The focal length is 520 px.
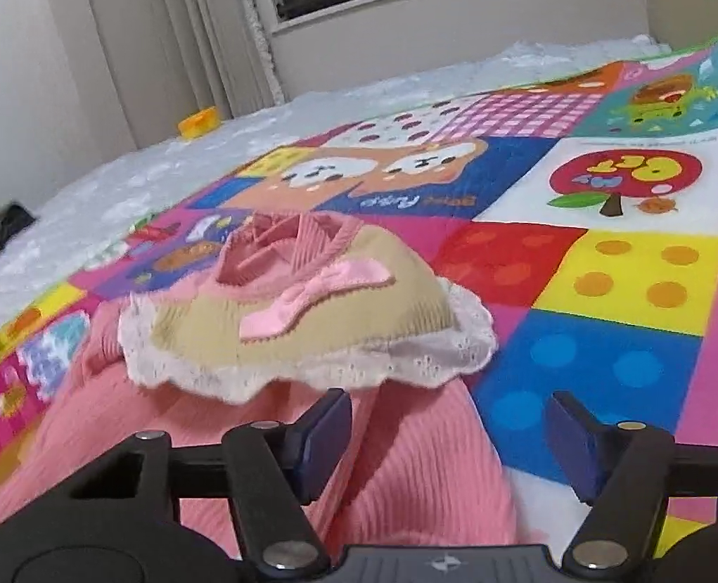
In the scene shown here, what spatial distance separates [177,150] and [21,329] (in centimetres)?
90.1

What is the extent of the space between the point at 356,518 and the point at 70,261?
2.386ft

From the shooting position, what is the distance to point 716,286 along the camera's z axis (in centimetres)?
23.4

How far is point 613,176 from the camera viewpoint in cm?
39.1

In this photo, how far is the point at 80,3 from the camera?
1771 millimetres

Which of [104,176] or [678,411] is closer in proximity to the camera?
[678,411]

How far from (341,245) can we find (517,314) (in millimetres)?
106

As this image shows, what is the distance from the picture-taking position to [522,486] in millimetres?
187

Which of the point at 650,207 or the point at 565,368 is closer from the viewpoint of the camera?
the point at 565,368

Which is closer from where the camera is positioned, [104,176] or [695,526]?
[695,526]

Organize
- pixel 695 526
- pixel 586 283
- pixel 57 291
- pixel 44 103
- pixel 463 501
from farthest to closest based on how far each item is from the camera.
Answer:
pixel 44 103, pixel 57 291, pixel 586 283, pixel 463 501, pixel 695 526

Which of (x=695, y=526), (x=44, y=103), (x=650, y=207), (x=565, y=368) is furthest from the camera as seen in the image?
(x=44, y=103)

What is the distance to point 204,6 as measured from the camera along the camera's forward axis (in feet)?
7.082

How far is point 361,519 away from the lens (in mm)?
164

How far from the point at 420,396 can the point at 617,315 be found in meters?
0.115

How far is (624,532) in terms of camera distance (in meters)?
0.057

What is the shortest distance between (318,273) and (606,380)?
155 millimetres

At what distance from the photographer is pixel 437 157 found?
56.8 centimetres

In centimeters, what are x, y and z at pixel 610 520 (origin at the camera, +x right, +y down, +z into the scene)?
(3.3, 3.1, 6.0)

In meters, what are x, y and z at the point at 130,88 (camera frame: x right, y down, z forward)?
(-1.057, -0.885, 2.079)

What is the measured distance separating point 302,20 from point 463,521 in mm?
2378

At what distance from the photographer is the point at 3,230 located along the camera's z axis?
47.06 inches

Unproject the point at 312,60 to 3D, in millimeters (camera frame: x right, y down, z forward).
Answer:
(-239, -1037, 2224)
